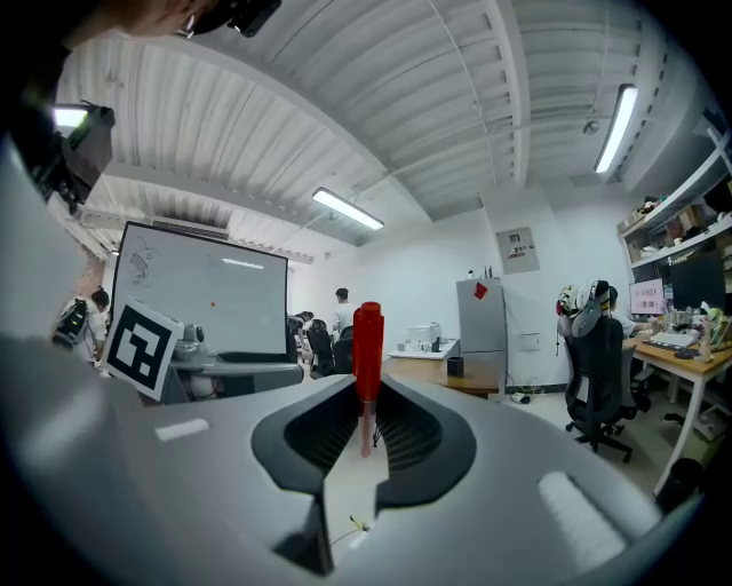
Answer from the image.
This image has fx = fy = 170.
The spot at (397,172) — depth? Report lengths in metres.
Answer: About 1.56 metres.
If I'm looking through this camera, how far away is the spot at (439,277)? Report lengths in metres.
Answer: About 2.57 metres.
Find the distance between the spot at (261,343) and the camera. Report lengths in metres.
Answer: About 1.10 metres.
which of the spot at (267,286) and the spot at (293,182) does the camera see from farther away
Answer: The spot at (293,182).
